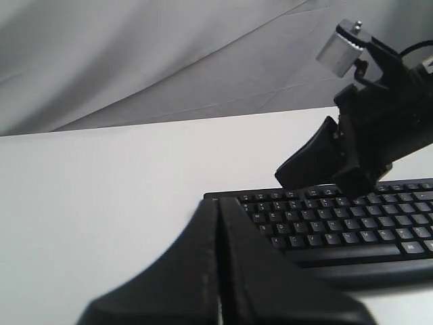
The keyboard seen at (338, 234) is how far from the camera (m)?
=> 0.357 m.
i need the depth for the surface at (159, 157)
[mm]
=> 548 mm.
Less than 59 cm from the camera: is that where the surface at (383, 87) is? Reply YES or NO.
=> YES.
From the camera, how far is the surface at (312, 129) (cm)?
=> 61.9 cm.
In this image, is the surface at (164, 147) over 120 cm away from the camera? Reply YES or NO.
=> NO.
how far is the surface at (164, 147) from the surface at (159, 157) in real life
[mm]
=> 31 mm.
